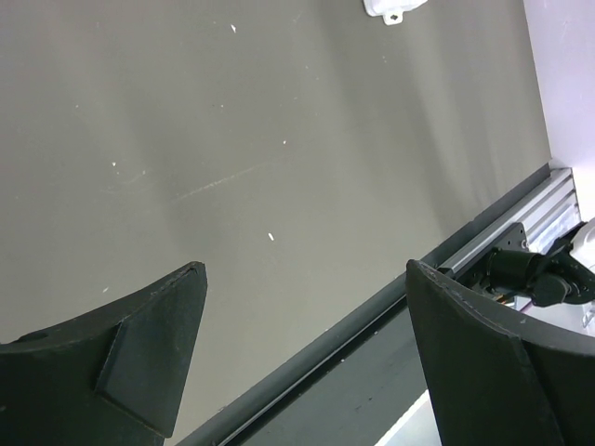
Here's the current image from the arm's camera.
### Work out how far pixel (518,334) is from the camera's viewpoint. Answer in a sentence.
Pixel (518,334) lies at roughly 7.4 cm from the camera.

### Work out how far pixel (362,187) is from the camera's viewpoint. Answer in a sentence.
Pixel (362,187) lies at roughly 40.1 cm from the camera.

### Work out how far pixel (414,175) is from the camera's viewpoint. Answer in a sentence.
Pixel (414,175) lies at roughly 44.6 cm from the camera.

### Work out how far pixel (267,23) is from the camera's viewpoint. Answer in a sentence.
Pixel (267,23) lies at roughly 33.3 cm from the camera.

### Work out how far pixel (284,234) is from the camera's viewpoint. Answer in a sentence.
Pixel (284,234) lies at roughly 35.0 cm from the camera.

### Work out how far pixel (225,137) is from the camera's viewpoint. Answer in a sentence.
Pixel (225,137) lies at roughly 31.5 cm from the camera.

